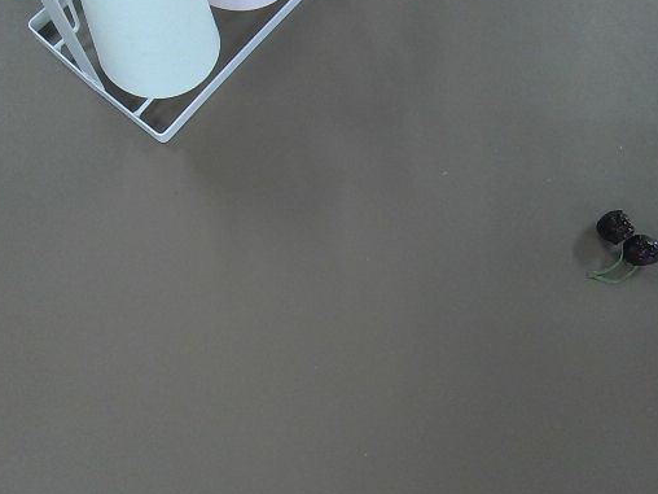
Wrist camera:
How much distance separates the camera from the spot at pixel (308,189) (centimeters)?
roughly 45 cm
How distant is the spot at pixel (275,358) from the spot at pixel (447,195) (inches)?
roughly 7 in
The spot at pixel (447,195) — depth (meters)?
roughly 0.46 m
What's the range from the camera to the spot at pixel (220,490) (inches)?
roughly 16 in
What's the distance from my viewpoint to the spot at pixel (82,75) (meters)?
roughly 0.44 m
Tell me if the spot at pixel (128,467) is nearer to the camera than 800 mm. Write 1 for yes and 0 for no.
1
